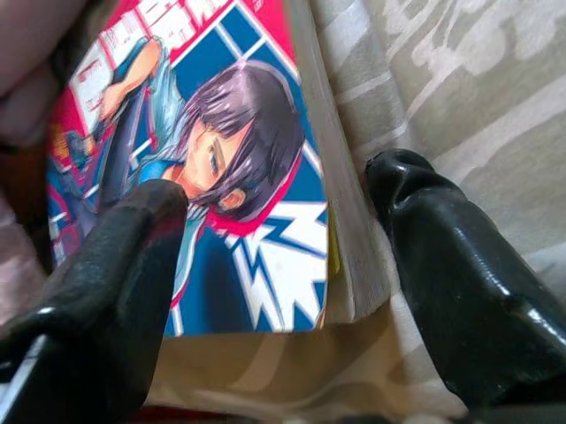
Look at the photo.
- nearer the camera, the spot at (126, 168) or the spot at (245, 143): The spot at (245, 143)
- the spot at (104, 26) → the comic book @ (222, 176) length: 13 centimeters
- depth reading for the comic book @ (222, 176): 12 centimeters
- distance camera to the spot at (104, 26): 18 centimeters
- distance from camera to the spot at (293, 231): 9 centimeters
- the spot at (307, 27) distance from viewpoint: 11 centimeters
